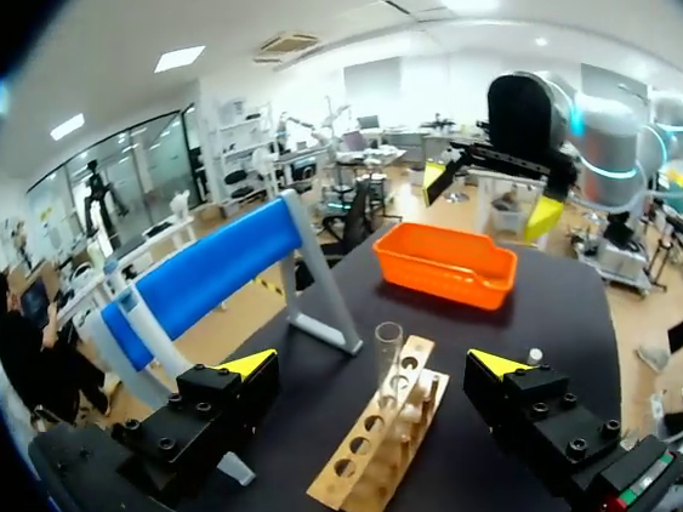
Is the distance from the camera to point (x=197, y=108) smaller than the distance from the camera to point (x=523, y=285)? no
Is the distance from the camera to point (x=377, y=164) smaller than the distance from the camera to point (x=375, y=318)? no
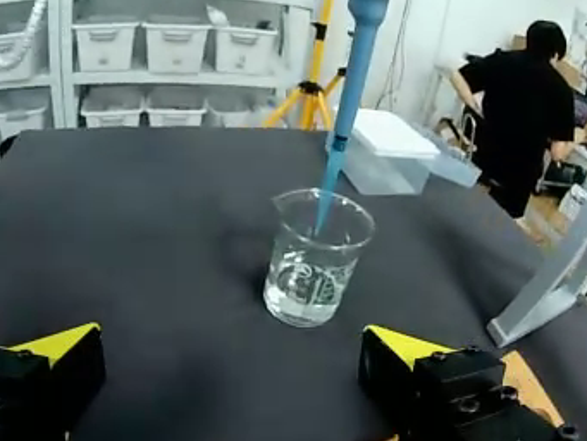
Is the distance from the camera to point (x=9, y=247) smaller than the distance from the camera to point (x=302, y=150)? yes
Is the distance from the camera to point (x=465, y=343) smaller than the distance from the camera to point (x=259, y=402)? no
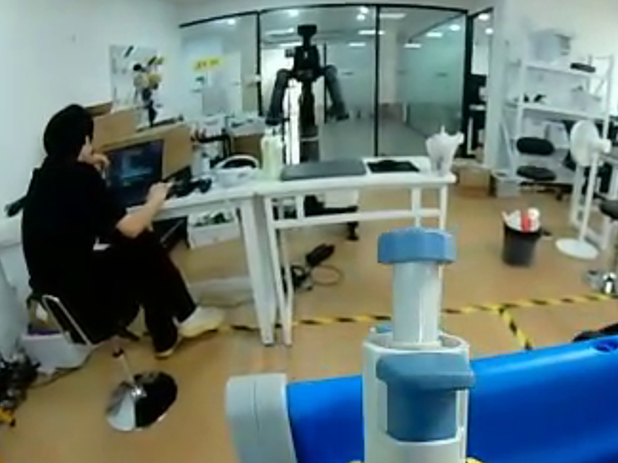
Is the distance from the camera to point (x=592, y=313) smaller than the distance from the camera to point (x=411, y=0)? yes
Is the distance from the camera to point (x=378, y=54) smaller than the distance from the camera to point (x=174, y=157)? no
